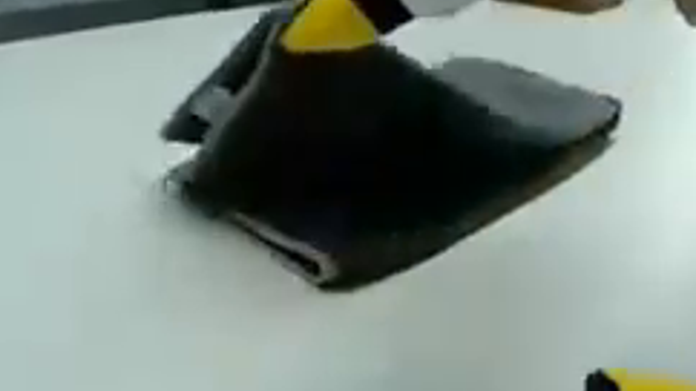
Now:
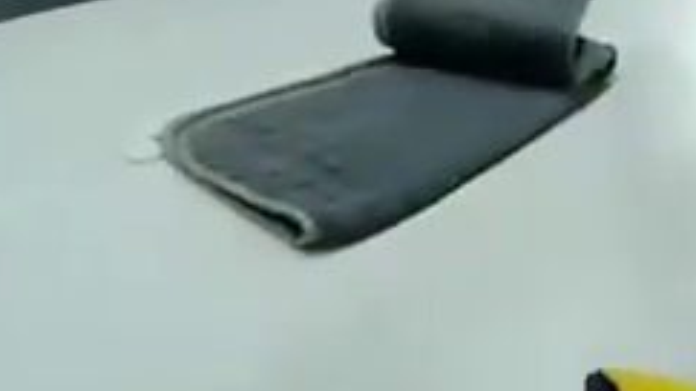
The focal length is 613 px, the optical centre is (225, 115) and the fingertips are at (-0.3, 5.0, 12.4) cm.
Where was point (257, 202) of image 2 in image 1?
[274, 238]
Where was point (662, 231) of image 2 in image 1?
[663, 284]
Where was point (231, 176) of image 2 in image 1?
[249, 211]
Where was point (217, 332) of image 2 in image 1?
[234, 362]
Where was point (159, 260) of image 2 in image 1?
[179, 289]
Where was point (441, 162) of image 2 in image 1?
[457, 208]
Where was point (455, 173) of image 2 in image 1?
[470, 220]
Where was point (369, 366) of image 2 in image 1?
out of view
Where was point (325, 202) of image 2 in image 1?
[342, 242]
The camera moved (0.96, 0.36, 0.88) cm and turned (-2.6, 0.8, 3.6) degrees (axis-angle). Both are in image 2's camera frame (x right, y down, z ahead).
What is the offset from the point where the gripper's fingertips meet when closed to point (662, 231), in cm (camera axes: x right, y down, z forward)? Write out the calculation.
Same point in image 1: (663, 284)
Lens distortion: too large to triangulate
Depth by eye ≈ 24.0 cm
Right of the camera ≈ 21.5 cm
Down from the camera ≈ 5.7 cm
Offset = (right, down, depth) − fingertips = (21.5, 5.7, 24.0) − (-0.3, 5.0, 12.4) = (21.8, 0.7, 11.6) cm
Would closing now pinch that exact spot? no
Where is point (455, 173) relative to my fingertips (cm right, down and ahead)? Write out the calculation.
Same point in image 1: (470, 220)
Lens distortion: too large to triangulate
Depth by eye ≈ 31.1 cm
Right of the camera ≈ 12.4 cm
Down from the camera ≈ 3.1 cm
Offset = (right, down, depth) − fingertips = (12.4, 3.1, 31.1) − (-0.3, 5.0, 12.4) = (12.7, -1.9, 18.7) cm
Would closing now pinch that exact spot? no
